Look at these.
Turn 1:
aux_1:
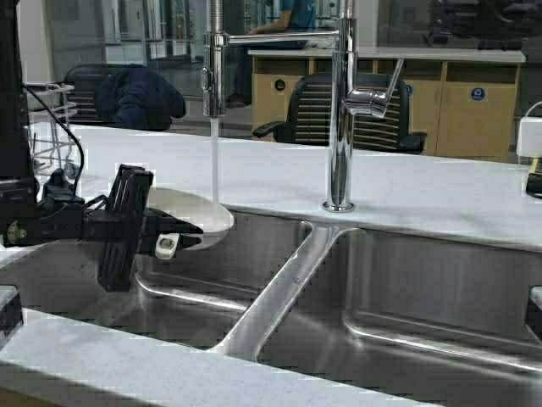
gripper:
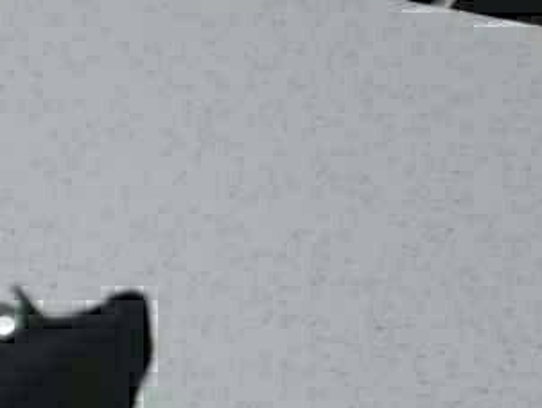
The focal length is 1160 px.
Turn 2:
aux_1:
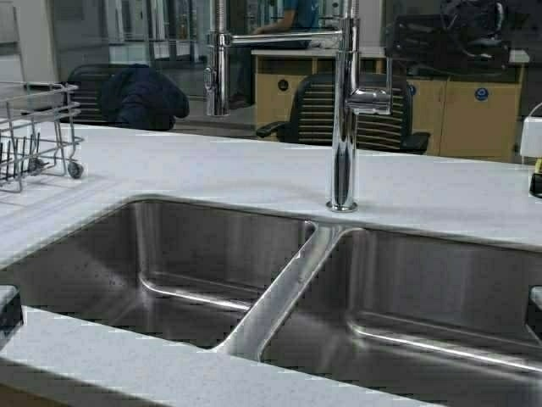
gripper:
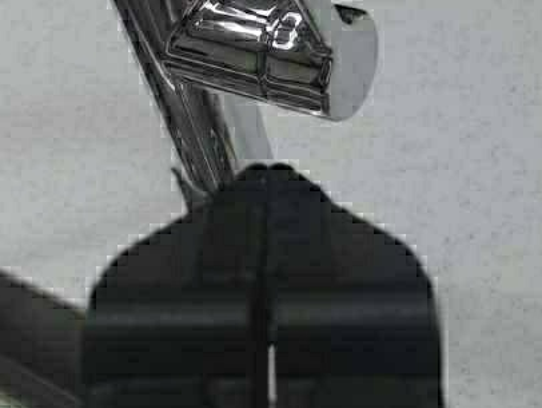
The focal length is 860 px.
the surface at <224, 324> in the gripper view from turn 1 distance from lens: 548 millimetres
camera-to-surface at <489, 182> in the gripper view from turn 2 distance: 470 millimetres
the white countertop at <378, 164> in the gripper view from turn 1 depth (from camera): 610 millimetres
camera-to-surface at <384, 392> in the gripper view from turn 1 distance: 506 millimetres
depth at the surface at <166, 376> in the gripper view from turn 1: 531 millimetres
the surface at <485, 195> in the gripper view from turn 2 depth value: 465 millimetres
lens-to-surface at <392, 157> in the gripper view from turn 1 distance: 612 millimetres
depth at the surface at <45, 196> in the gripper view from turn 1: 629 millimetres
